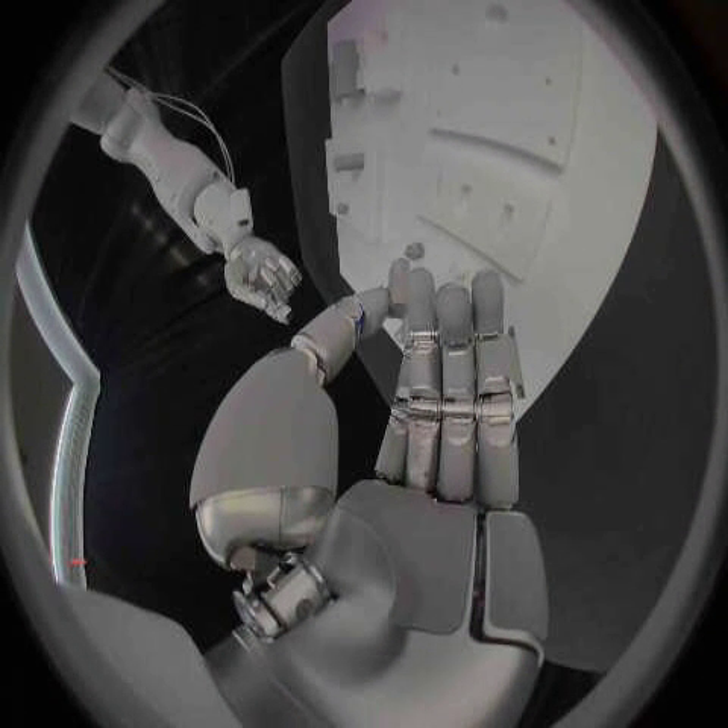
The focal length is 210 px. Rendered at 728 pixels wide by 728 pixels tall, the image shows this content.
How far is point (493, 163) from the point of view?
0.099 m

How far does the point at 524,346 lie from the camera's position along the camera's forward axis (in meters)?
0.133

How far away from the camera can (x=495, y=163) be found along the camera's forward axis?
0.099 meters

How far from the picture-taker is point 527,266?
11.0 cm

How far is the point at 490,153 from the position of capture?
9.8 cm

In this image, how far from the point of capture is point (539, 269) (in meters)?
0.104

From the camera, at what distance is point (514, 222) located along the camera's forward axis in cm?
10.5

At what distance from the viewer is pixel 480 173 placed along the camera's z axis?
0.365ft
